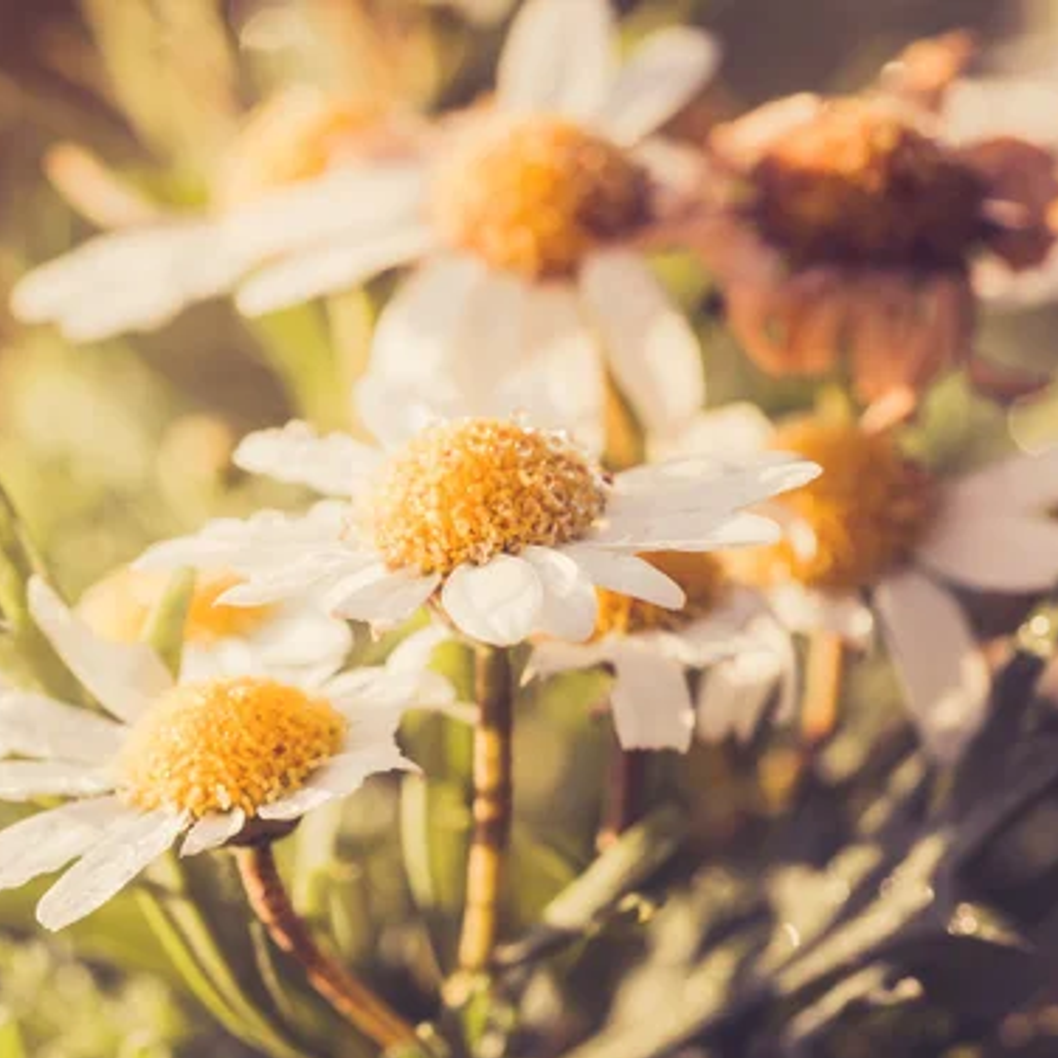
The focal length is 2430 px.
Operator: the depth at the wilted flower head?
Robot: Approximately 14.5cm.
Operator: Can you tell how far pixel (718, 918) is from the camera?
Robot: 14.1cm or so.
Operator: How far is the yellow pollen disc @ (479, 496) from the wilted flower head @ (876, 229)?
Robot: Straight line: 3.7cm.
Operator: I'd like to know which is nearer the camera: pixel (381, 158) or the yellow pollen disc @ (479, 496).
Robot: The yellow pollen disc @ (479, 496) is in front.
Operator: Along the viewing direction, how far away is the flower stem @ (488, 808)?
Robot: The flower stem @ (488, 808) sits about 12.4cm away.
Operator: What's the distance to the white daisy flower @ (474, 519) from the camera position?
Robot: 12.3cm from the camera.
